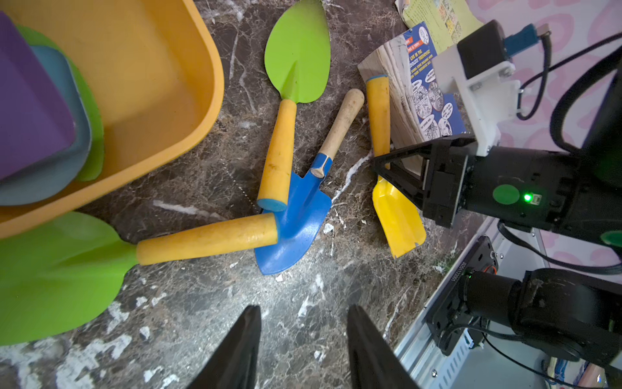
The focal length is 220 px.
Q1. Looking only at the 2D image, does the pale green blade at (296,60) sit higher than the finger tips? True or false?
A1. True.

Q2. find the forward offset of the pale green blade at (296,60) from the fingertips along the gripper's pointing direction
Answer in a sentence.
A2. The forward distance from the fingertips along the tool axis to the pale green blade at (296,60) is 7.8 in.

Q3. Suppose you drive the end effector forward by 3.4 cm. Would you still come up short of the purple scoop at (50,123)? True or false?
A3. True

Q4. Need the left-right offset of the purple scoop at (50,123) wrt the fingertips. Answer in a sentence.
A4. The left/right displacement of the purple scoop at (50,123) relative to the tool tip is 5.6 in left.

